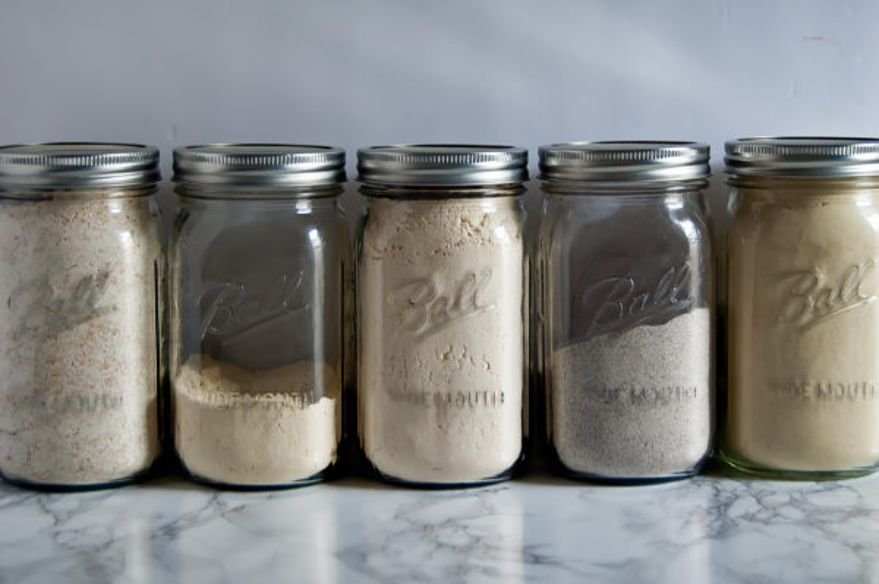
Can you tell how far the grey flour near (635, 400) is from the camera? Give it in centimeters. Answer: Approx. 93.8 centimeters
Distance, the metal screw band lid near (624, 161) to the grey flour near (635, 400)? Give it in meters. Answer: Approx. 0.124 meters
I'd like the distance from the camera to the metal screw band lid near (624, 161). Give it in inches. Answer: Approx. 36.6 inches
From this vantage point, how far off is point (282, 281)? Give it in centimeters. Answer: Approx. 94.5 centimeters
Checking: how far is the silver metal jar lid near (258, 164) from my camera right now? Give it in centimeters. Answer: Approx. 92.2 centimeters
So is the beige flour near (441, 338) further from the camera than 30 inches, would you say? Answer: Yep
